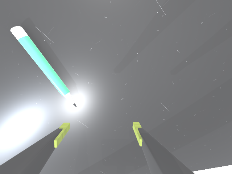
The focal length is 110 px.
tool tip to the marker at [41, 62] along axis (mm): 27
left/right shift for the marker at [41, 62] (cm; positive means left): 8.1
